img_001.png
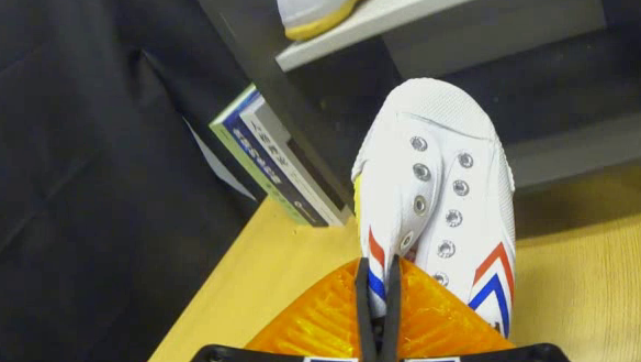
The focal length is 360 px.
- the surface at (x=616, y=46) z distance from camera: 31.5 centimeters
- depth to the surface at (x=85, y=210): 83.8 centimeters
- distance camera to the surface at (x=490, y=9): 40.9 centimeters
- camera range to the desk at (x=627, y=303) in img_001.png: 23.3 centimeters
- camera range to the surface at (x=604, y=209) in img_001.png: 32.0 centimeters
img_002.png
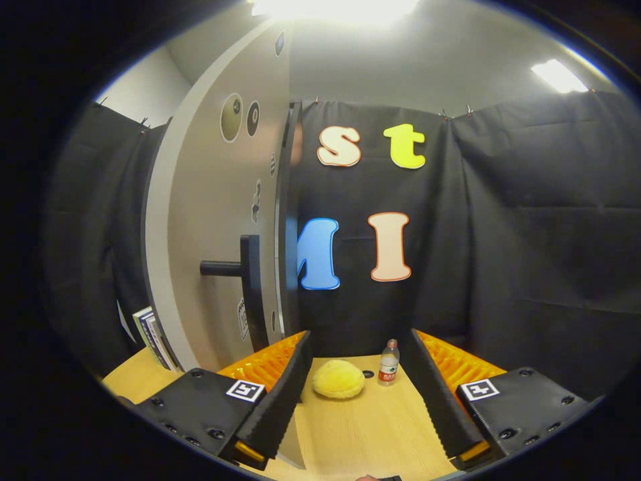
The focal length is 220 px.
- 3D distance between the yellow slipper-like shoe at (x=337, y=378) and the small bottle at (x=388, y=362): 17.5 centimeters
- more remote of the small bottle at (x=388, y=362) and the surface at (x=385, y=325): The surface at (x=385, y=325)
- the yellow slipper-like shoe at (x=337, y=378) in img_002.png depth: 55.2 centimeters
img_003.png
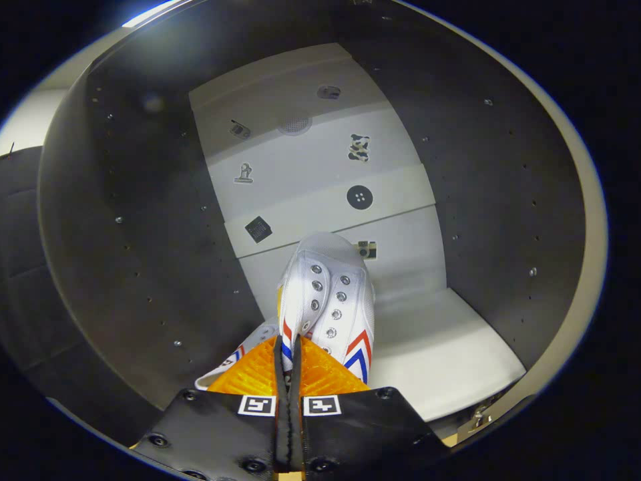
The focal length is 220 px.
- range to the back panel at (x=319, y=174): 32.1 centimeters
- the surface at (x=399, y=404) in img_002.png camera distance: 45.2 centimeters
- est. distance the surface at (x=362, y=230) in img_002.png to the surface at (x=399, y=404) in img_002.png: 74.1 centimeters
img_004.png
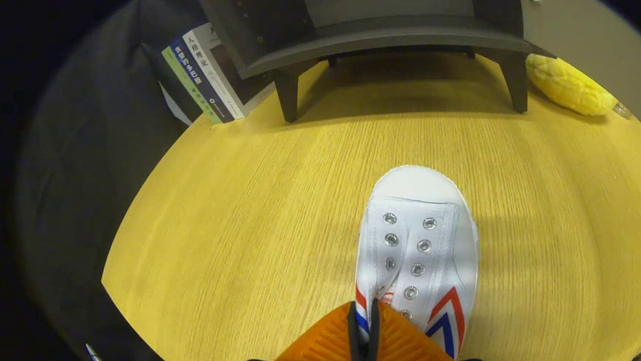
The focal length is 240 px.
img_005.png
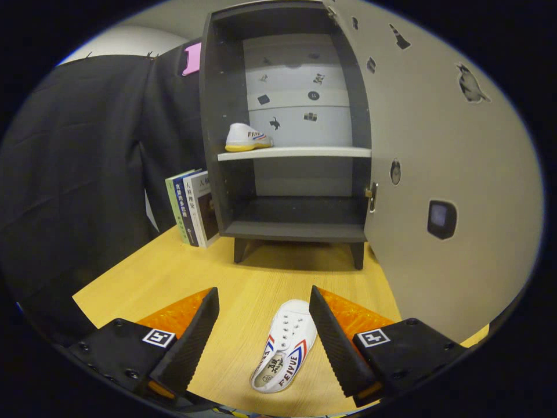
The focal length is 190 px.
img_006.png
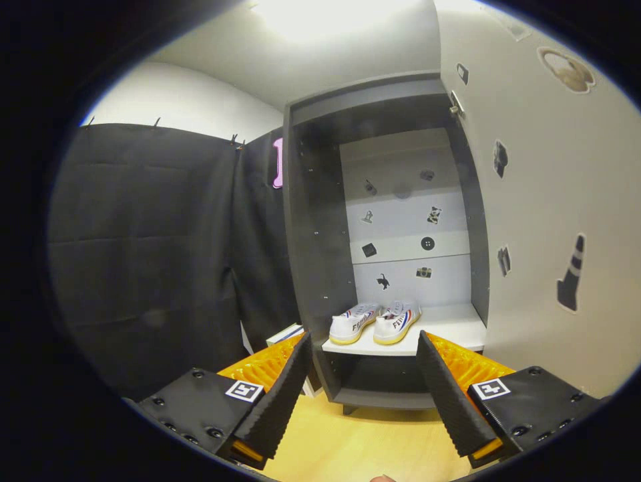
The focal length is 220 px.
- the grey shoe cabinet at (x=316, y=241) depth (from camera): 48.4 centimeters
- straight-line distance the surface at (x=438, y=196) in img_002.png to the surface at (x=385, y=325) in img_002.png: 67.8 centimeters
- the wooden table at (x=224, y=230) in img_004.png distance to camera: 26.9 centimeters
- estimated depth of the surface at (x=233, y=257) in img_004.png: 23.8 centimeters
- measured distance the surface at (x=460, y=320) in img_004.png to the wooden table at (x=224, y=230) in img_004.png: 26.4 centimeters
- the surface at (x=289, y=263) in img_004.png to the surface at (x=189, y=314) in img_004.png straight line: 16.1 centimeters
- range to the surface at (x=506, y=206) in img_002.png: 57.7 centimeters
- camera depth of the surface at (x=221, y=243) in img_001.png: 103.8 centimeters
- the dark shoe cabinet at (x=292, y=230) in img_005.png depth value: 42.9 centimeters
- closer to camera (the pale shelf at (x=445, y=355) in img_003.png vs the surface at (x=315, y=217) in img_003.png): The pale shelf at (x=445, y=355) in img_003.png
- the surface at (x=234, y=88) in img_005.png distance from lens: 45.0 centimeters
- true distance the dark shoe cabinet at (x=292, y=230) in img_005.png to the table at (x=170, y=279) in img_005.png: 36.3 centimeters
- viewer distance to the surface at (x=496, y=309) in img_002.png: 57.9 centimeters
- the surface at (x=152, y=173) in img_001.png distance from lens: 92.6 centimeters
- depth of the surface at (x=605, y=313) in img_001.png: 24.5 centimeters
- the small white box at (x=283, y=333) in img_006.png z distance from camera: 62.7 centimeters
